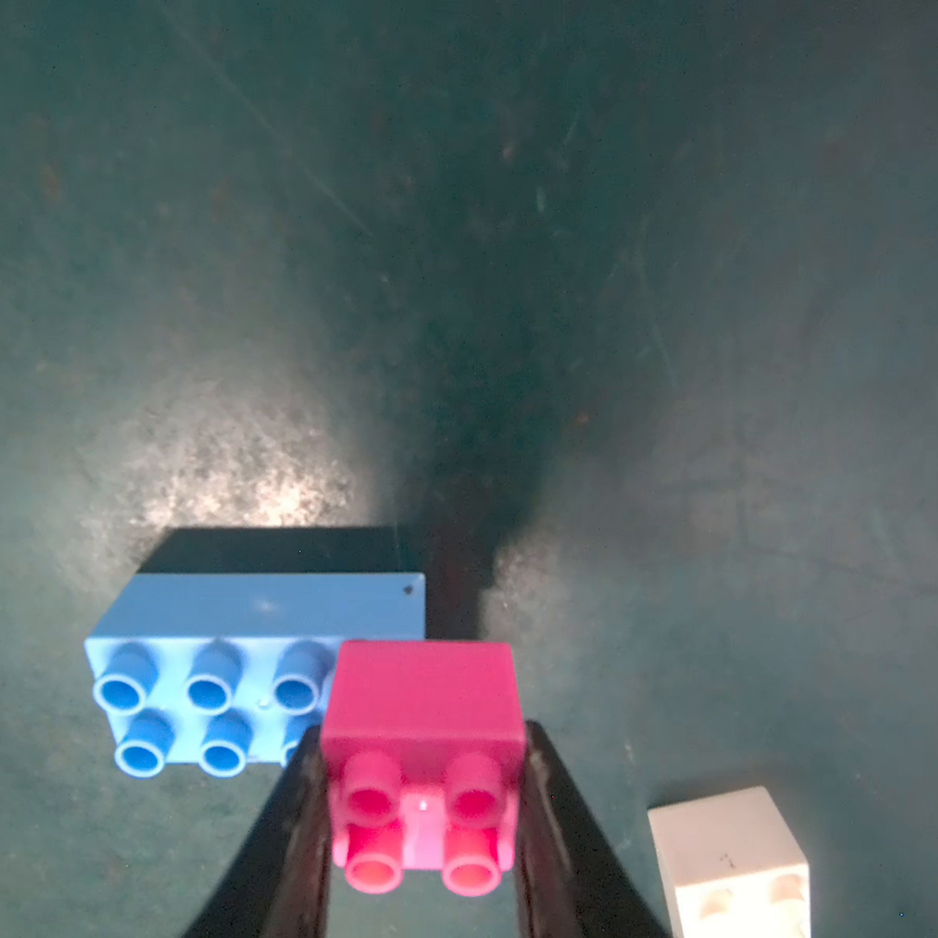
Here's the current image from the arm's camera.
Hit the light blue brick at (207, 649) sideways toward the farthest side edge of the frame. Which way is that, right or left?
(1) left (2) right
(2) right
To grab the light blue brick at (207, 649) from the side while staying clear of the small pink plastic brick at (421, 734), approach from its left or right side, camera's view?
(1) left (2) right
(1) left
